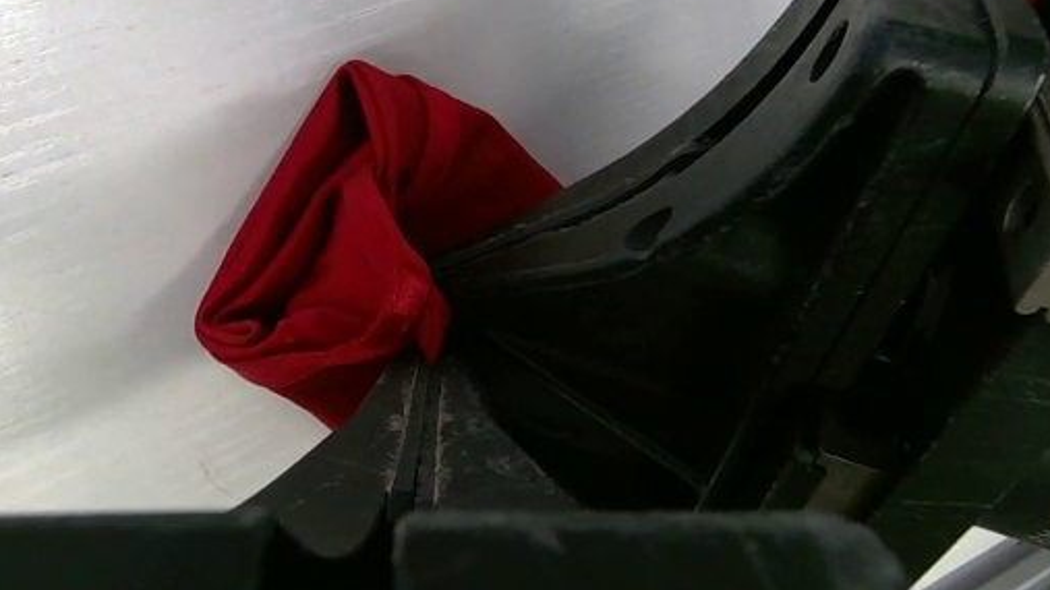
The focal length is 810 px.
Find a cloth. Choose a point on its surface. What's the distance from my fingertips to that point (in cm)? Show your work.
Where the fingertips would meet: at (433, 365), depth ≈ 14.9 cm
Cloth: at (398, 172), depth ≈ 15.6 cm
Ahead = object depth - fingertip depth = 15.6 - 14.9 = 0.7 cm
Right of the fingertips ≈ -0.7 cm
Down from the fingertips ≈ -3.6 cm
Straight-line distance = sqrt(ahead^2 + right^2 + down^2) = sqrt(0.7^2 + (-0.7)^2 + (-3.6)^2) = 3.7 cm
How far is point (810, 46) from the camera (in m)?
0.10
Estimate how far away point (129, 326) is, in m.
0.16
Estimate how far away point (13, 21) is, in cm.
13.7
